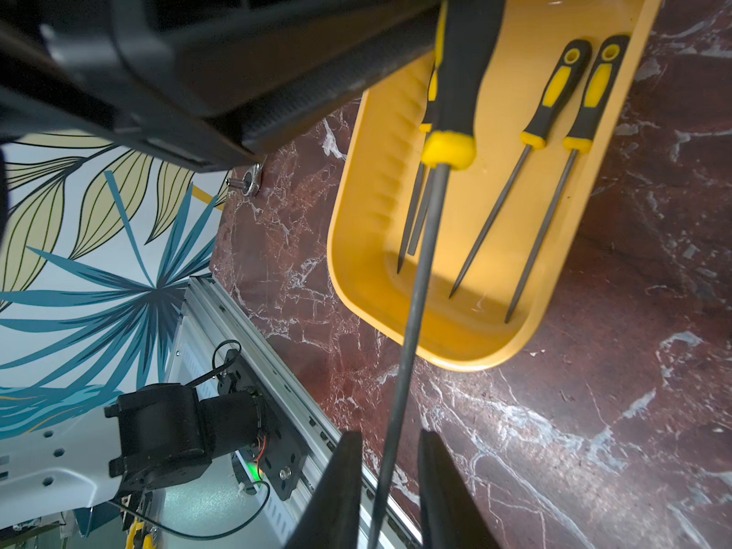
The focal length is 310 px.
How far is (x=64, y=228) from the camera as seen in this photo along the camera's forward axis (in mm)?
471

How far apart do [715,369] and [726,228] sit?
0.068 m

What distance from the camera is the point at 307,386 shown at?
363 millimetres

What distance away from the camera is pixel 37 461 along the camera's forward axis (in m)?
0.251

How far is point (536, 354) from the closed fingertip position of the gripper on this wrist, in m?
0.150

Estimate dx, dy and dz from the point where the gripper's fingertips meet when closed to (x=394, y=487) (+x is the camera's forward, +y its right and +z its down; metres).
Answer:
(0.178, 0.018, 0.126)

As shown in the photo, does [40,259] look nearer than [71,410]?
Yes

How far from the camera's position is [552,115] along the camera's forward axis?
7.39 inches

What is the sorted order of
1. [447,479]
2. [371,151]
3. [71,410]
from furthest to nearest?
1. [71,410]
2. [371,151]
3. [447,479]

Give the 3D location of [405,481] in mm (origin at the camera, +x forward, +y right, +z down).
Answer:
(265, 35, 166)

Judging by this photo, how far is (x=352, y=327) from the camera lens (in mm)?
319

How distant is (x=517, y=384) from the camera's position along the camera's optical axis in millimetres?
208

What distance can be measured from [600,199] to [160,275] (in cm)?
65.1

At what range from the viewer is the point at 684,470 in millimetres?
150

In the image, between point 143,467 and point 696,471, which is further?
point 143,467

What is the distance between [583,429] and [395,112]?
0.815ft

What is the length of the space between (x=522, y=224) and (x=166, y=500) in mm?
761

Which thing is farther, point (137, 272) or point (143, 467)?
point (137, 272)

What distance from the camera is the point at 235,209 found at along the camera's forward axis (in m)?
0.506

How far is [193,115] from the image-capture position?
64 millimetres

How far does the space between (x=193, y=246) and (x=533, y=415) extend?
1.975 ft

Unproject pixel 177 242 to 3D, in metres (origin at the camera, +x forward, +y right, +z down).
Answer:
(0.576, -0.334, -0.054)

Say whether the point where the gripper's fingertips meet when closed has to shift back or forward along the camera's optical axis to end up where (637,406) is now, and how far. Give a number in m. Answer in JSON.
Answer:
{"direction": "forward", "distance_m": 0.068}

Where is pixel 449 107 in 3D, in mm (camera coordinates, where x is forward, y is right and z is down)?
(70, 20, -36)

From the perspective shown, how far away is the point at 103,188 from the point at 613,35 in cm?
61.3

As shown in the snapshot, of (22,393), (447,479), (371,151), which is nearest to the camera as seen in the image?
(447,479)

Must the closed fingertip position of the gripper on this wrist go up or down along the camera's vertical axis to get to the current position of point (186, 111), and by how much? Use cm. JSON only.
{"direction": "up", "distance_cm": 7.9}
